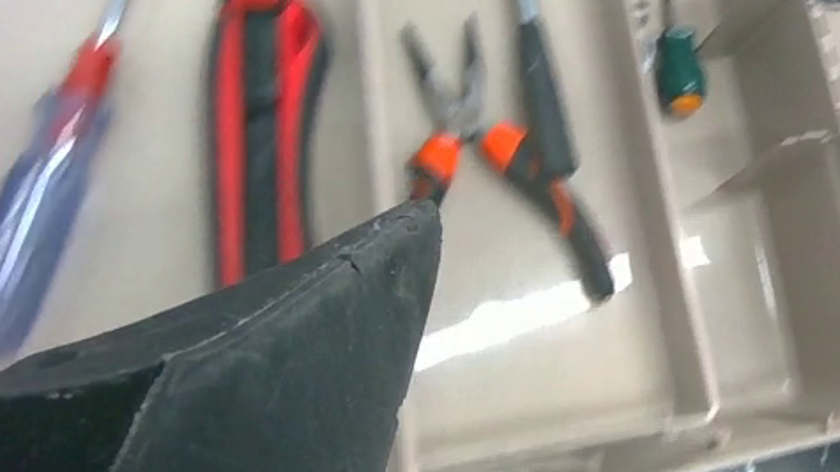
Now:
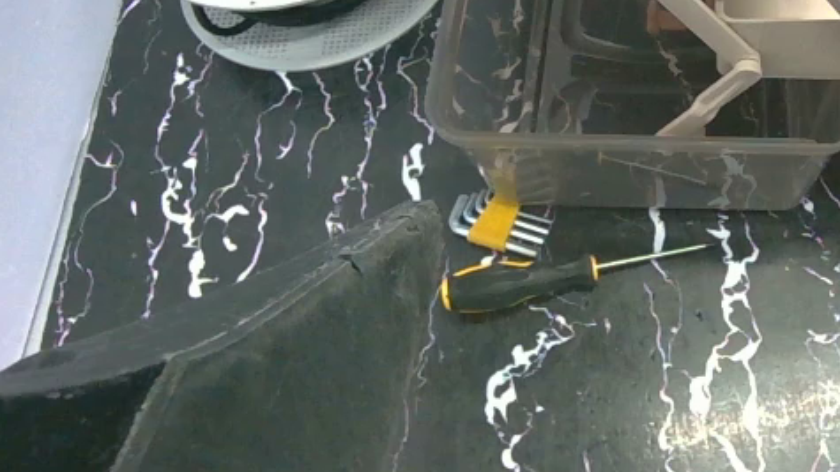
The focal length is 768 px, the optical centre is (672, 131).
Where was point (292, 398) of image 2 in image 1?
on the gripper
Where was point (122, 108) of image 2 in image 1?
out of view
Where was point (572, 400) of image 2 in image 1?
out of view
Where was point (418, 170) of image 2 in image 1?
out of view
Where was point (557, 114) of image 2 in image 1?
hidden
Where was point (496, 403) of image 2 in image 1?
out of view
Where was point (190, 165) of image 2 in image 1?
out of view
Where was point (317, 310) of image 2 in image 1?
on the gripper
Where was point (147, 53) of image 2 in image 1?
out of view
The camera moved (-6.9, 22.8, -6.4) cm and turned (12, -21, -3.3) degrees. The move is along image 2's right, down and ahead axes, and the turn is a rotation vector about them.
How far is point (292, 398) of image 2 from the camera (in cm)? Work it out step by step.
Same point in image 1: it moves with the camera, so can't triangulate
Estimated depth ≈ 9.4 cm
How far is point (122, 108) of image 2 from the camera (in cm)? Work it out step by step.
Same point in image 1: out of view, so can't triangulate
Estimated depth ≈ 49.6 cm
